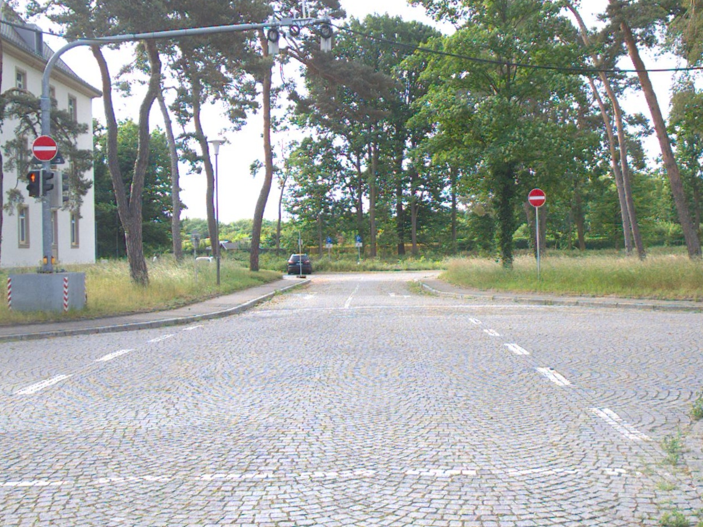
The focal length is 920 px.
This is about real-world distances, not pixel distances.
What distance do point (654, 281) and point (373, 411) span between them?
1969 centimetres

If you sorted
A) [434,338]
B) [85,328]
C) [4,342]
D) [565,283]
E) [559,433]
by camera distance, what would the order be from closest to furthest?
[559,433]
[434,338]
[4,342]
[85,328]
[565,283]

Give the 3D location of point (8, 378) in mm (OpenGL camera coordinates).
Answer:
(-4375, -1401, -11928)

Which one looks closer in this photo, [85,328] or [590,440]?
[590,440]

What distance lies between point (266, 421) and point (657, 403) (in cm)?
379

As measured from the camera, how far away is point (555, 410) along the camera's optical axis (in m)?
8.63

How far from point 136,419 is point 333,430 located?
2.00m

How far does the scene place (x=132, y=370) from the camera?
12.5 metres

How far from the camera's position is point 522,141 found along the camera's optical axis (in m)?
32.4

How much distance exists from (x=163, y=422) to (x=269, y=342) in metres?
7.10

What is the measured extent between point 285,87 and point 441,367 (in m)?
42.4

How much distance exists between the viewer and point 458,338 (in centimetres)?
1568

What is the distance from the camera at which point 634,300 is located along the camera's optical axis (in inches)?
1006

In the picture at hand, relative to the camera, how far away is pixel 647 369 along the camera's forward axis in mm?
11224

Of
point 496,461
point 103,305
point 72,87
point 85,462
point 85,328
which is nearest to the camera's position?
point 496,461

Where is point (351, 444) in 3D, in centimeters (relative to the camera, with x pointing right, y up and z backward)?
(0, -137, -738)

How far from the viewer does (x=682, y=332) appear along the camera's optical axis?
15819 millimetres

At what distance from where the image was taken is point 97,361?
13.5 metres

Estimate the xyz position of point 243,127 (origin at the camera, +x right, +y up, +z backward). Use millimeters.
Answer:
(-6572, 7939, -56428)

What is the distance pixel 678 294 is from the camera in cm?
2546

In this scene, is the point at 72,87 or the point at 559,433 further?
the point at 72,87

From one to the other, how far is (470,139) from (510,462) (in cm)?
2724
